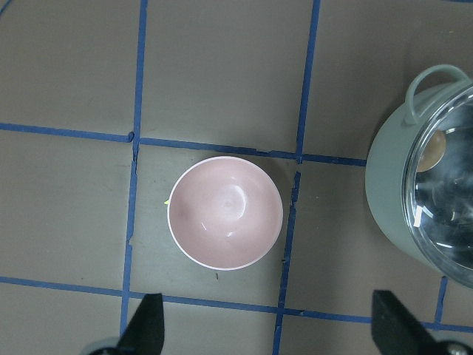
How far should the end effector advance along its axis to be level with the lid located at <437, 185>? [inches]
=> approximately 11.8 in
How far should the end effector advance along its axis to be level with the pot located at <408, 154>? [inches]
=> approximately 8.7 in
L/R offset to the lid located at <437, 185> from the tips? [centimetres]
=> 25.5 cm to the right
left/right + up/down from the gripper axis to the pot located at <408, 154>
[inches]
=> 6.8 in to the right, 2.4 in up
